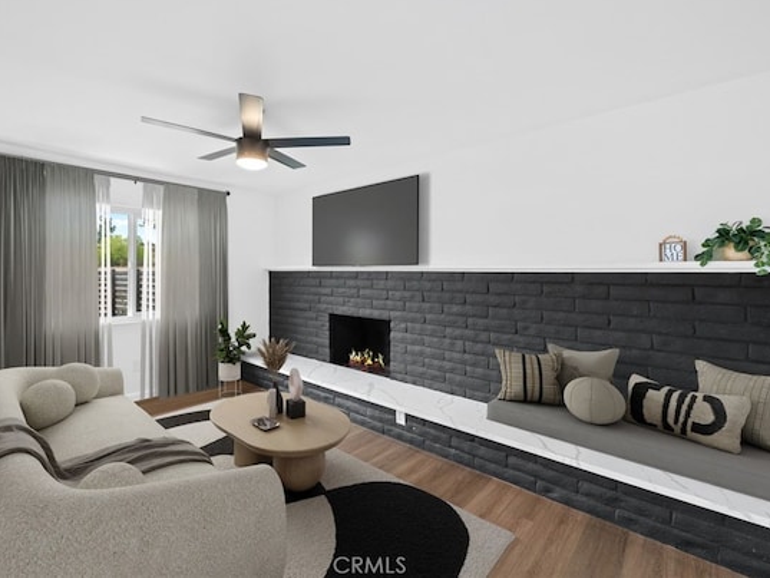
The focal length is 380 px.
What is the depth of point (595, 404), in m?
2.275
